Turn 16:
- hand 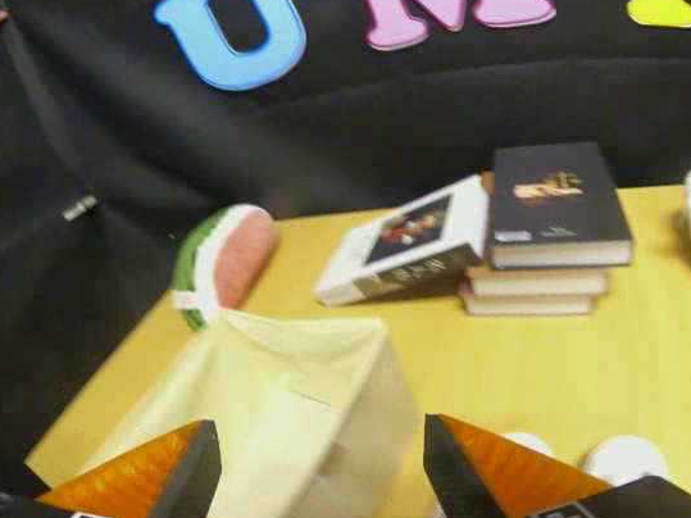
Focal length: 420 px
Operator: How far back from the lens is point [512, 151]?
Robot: Maybe 63 cm.
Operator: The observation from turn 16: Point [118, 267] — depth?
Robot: The depth is 114 cm.
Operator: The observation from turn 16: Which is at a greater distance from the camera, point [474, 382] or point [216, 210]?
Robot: Point [216, 210] lies farther out.
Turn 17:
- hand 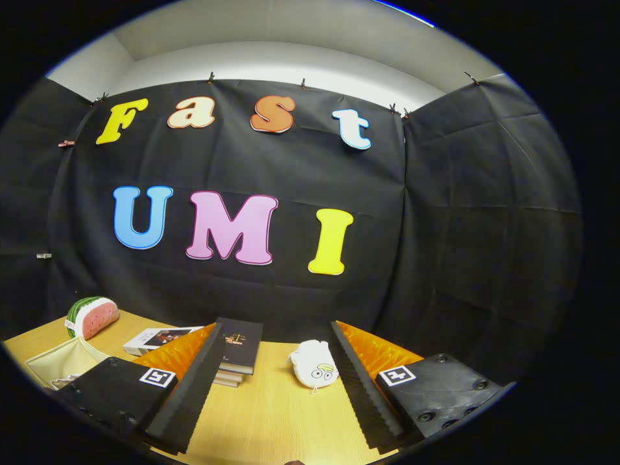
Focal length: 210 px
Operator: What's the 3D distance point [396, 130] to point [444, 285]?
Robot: About 94 cm, straight-line.
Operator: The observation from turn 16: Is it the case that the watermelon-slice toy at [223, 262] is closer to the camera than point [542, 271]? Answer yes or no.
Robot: no
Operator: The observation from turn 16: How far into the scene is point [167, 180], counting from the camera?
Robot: Around 100 cm.
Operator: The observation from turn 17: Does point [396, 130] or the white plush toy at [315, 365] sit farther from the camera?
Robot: Point [396, 130] is further.
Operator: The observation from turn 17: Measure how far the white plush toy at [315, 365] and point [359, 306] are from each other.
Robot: Close to 52 cm.
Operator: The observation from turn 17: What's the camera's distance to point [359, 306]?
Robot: That's 94 cm.
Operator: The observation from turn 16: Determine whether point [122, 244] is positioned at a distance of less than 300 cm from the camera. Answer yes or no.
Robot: yes
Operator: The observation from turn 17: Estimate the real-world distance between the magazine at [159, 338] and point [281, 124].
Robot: Best guess: 107 cm.
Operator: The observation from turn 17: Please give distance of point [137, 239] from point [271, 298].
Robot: Close to 65 cm.
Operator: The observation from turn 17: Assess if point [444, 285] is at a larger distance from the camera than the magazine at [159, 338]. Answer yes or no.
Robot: yes
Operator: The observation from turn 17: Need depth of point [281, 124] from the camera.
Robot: 85 cm, roughly.
